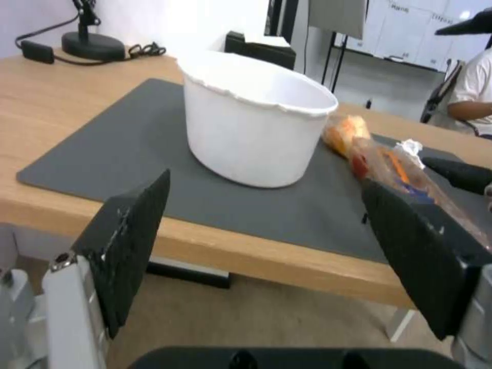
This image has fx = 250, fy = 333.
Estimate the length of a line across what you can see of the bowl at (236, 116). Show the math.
Real size ≈ 18.2 cm
Edges: (184, 98), (316, 144)
Size in the image = √((316 − 184)² + (144 − 98)²) = 140 px
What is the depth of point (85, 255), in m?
0.07
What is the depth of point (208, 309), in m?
1.16
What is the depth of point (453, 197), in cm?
43.7
